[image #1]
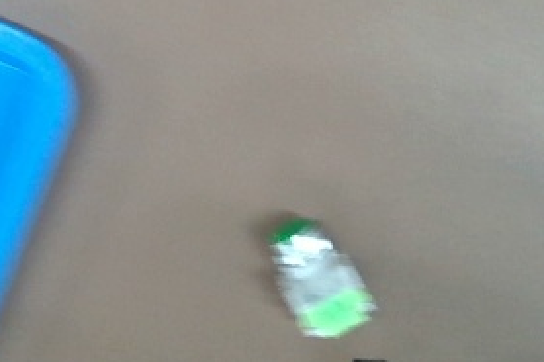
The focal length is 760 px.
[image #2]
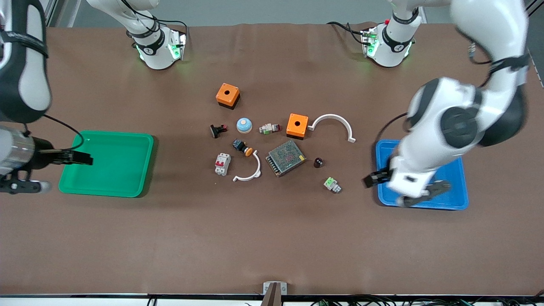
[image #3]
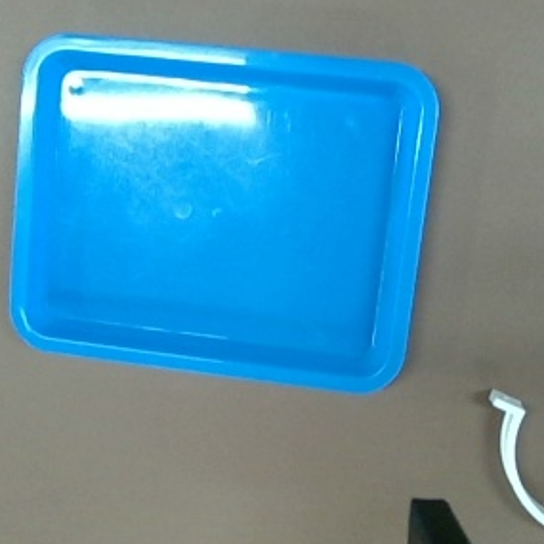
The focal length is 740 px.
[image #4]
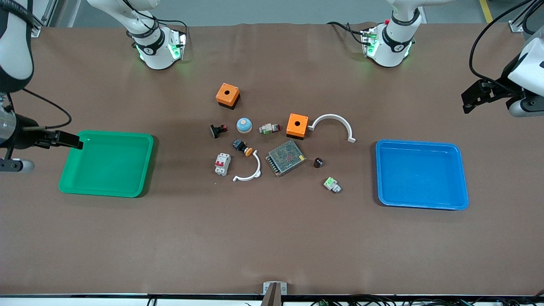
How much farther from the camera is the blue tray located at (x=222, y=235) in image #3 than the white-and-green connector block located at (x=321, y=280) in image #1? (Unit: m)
0.205 m
